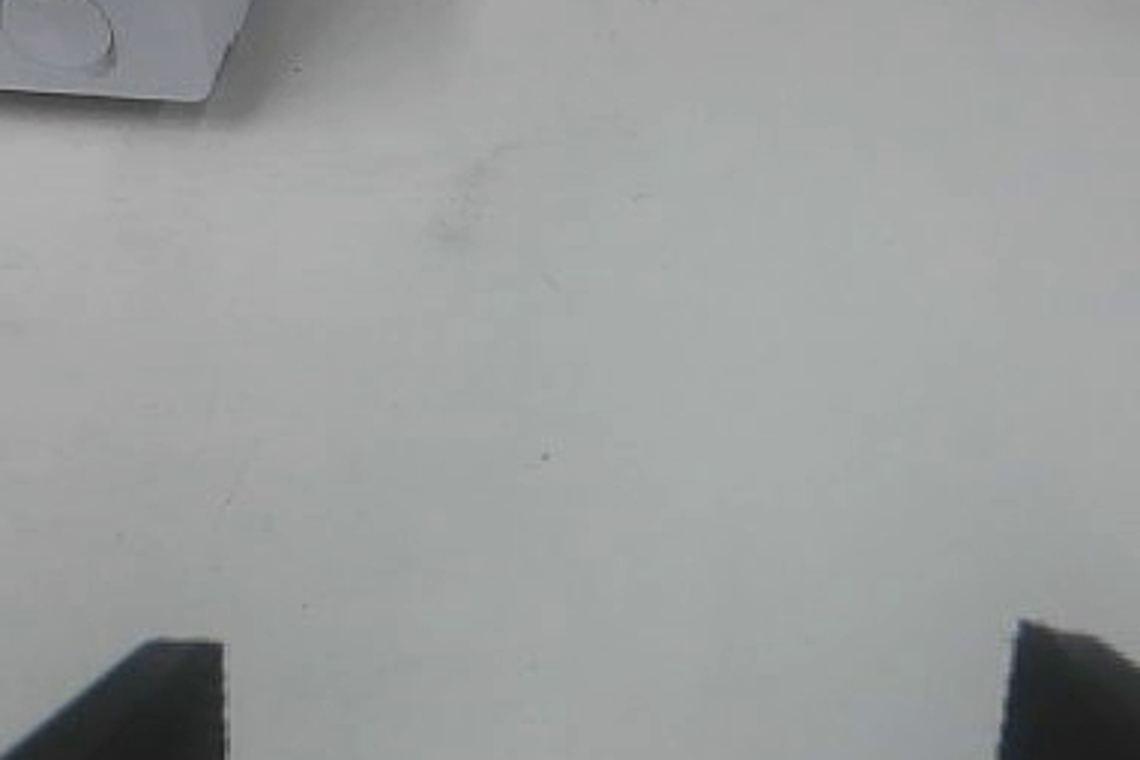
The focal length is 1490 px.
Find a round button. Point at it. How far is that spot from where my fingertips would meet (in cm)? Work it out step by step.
Where the fingertips would meet: at (616, 742), depth: about 12.0 cm
Round button: at (58, 25), depth: about 49.2 cm
Ahead = object depth - fingertip depth = 49.2 - 12.0 = 37.2 cm
Right of the fingertips: about -18.2 cm
Down from the fingertips: about -13.9 cm
Distance = sqrt(ahead^2 + right^2 + down^2) = sqrt(37.2^2 + (-18.2)^2 + (-13.9)^2) = 43.7 cm
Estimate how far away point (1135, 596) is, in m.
0.425
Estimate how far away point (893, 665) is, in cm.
40.4
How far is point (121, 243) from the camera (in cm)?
49.2
